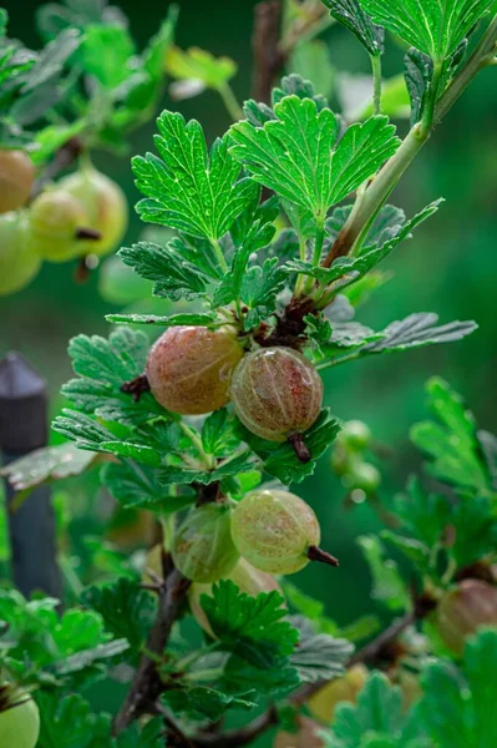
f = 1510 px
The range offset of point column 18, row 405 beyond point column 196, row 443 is 12 cm.
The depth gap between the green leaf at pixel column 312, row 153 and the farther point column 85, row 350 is 5 cm.
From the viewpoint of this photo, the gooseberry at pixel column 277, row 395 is 32 cm away.
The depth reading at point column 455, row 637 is 47 cm.
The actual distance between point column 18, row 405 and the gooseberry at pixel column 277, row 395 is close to 17 cm.
